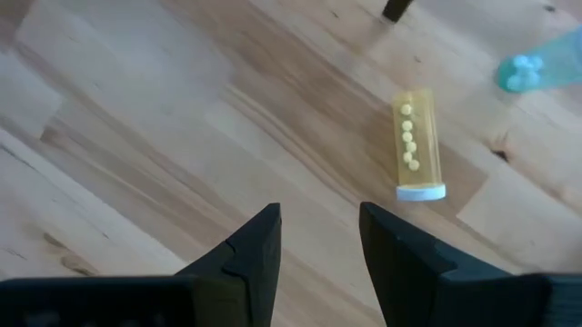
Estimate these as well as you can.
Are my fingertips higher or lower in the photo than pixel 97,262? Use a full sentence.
The fingertips are higher in the photo.

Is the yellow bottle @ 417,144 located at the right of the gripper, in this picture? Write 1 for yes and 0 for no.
1

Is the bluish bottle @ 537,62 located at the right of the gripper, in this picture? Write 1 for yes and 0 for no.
1

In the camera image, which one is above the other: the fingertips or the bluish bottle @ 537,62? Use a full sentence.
The bluish bottle @ 537,62 appears above the fingertips in the camera image.

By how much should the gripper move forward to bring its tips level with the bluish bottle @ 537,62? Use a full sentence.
The axial distance from the jaws to the bluish bottle @ 537,62 is 0.083 meters.

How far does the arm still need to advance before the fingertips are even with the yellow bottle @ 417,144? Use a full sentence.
Depth-wise, along the approach, the yellow bottle @ 417,144 lies in front of the fingers by 0.083 meters.

